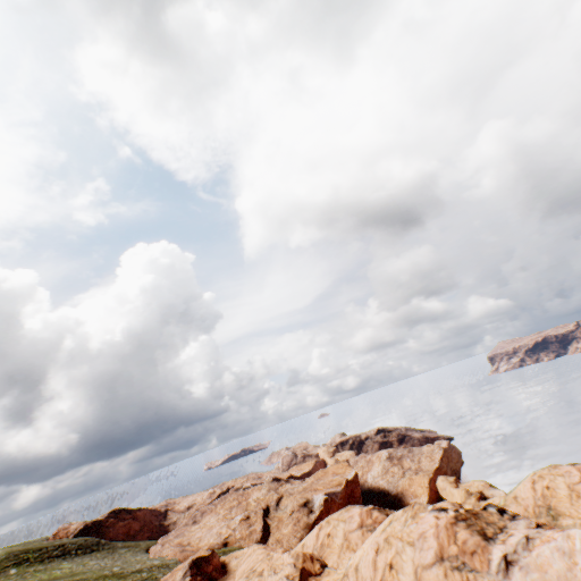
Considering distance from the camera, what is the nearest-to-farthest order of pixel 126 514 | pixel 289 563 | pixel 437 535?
pixel 437 535, pixel 289 563, pixel 126 514

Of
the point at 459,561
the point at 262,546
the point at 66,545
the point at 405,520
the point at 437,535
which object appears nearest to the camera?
the point at 459,561

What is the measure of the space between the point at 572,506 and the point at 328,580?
27.8 m

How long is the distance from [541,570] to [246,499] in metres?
68.5

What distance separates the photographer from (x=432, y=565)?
24565 mm

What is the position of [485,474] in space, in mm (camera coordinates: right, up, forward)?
(39352, -38280, 78639)

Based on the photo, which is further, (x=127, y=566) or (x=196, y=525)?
(x=196, y=525)

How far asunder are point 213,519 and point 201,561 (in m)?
30.2

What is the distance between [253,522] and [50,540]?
4149cm

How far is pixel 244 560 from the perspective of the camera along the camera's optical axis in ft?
134

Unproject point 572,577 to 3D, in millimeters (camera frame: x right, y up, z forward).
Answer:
(14956, -15484, 20967)

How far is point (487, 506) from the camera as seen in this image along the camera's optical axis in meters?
28.0

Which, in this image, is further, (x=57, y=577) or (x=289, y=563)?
(x=57, y=577)

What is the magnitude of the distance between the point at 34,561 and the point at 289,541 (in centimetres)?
3990

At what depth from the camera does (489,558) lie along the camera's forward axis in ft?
77.1

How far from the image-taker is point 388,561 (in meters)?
26.6

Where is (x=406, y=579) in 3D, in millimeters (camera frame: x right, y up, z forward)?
(7492, -19257, 24992)

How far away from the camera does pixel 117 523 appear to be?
7339cm

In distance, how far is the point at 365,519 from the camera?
39.5 metres

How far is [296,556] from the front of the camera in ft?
112

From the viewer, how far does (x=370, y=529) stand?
38.3 metres

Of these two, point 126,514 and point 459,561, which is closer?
point 459,561

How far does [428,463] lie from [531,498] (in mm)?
35632
